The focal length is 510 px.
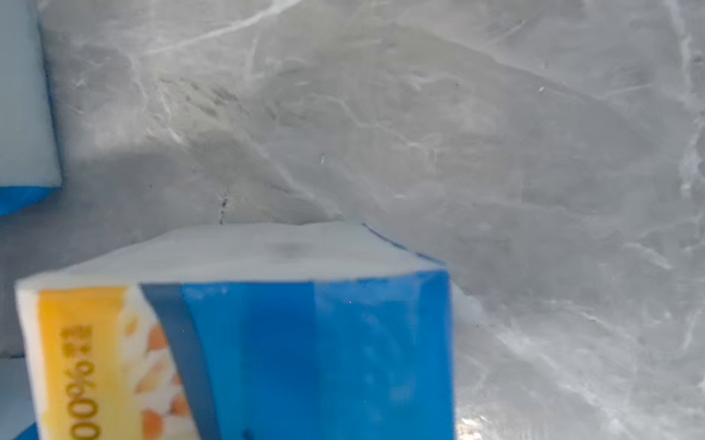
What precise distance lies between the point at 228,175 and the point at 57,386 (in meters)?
0.10

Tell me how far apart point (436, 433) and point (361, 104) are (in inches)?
4.29

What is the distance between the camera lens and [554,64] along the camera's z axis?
16.5 centimetres

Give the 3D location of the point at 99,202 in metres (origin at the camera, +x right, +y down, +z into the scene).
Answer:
(-0.080, -0.005, 0.155)

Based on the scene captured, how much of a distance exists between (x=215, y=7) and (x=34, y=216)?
83 millimetres

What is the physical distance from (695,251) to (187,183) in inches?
6.30

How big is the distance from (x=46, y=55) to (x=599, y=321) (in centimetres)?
18.9

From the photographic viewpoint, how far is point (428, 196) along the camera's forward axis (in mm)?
164

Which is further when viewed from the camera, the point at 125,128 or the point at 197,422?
the point at 125,128

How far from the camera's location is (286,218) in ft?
0.53

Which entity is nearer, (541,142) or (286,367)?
(286,367)

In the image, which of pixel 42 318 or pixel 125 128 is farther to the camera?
pixel 125 128

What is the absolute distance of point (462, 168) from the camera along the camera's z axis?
164mm

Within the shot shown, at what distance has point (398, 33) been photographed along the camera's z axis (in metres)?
0.16

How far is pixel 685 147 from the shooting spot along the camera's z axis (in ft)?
0.56

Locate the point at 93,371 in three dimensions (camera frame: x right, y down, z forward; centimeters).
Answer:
(-3.5, 1.9, 6.4)

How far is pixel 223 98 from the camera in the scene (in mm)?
157

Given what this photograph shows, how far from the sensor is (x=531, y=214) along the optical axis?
6.57 inches

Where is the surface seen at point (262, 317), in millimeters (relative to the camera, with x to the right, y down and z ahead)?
(-12, 12, 66)

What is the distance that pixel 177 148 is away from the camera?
0.16 metres

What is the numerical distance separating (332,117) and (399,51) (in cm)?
2.7
